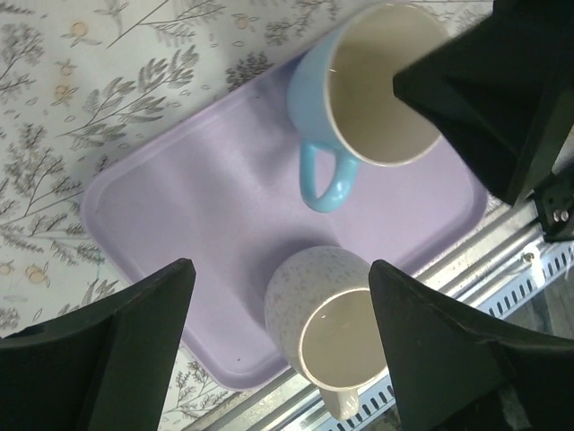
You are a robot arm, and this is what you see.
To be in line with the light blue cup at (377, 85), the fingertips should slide 6.4 centimeters to the right.
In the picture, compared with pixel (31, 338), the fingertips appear higher.
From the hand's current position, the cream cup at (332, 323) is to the right.
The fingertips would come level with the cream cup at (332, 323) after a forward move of 3.8 centimeters.
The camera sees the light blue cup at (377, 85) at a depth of 23.5 centimeters.
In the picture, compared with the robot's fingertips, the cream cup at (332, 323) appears lower.
